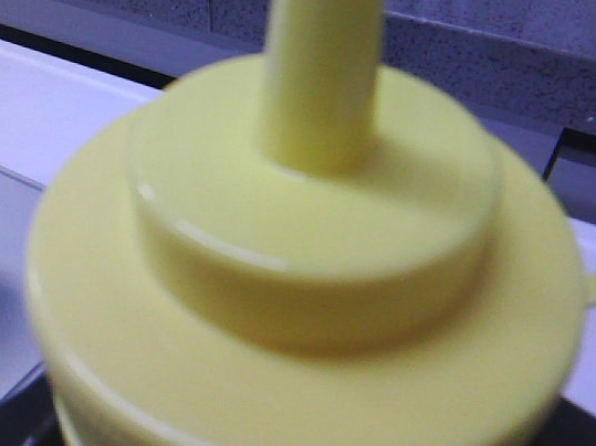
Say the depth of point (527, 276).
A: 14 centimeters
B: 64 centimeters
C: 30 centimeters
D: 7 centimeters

D: 7 centimeters

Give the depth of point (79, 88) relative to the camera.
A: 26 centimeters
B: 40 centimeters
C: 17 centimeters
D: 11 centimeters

B: 40 centimeters

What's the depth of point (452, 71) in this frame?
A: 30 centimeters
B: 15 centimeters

A: 30 centimeters

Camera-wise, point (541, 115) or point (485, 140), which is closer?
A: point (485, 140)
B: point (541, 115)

A: point (485, 140)

